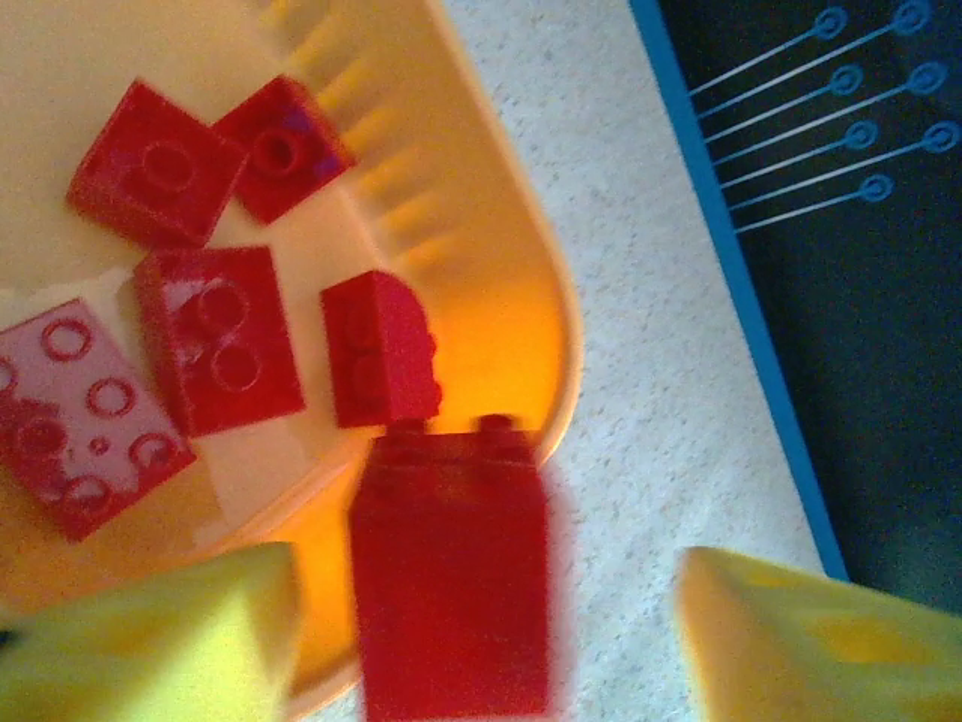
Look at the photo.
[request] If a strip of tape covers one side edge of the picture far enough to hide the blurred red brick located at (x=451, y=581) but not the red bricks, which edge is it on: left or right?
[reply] right
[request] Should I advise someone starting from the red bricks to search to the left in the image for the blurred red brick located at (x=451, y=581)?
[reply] no
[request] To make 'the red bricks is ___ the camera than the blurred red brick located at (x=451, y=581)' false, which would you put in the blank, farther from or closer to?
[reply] closer to
